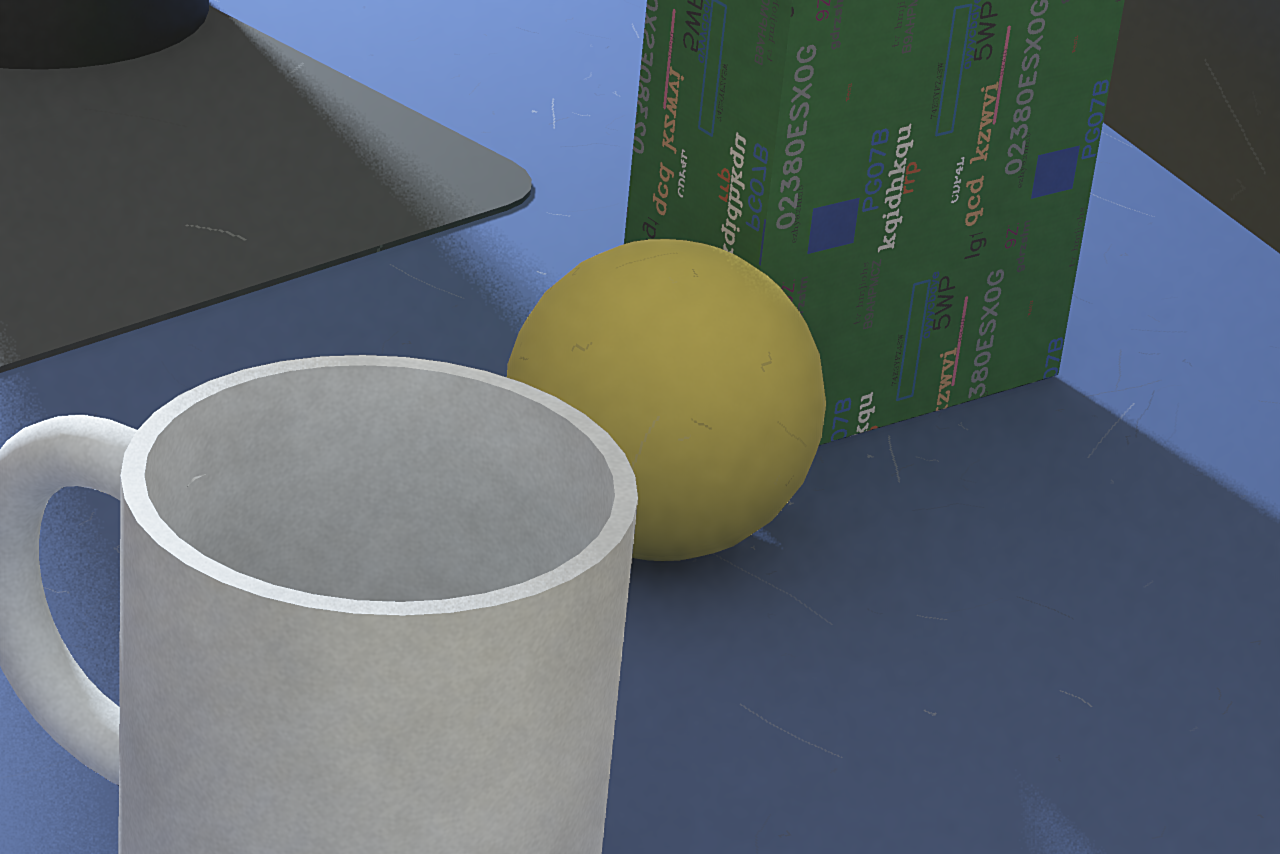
From the viewpoint of this photo, point (x=473, y=134) is 69 cm away.
The ball at (x=684, y=385) sits 50 cm from the camera.
The camera's distance to the mug at (x=335, y=680) comes out to 37 cm.
Point (x=414, y=266) sits 63 cm from the camera.
Point (x=999, y=279) has a depth from the camera of 59 cm.
Point (x=825, y=344) has a depth from the camera of 56 cm.
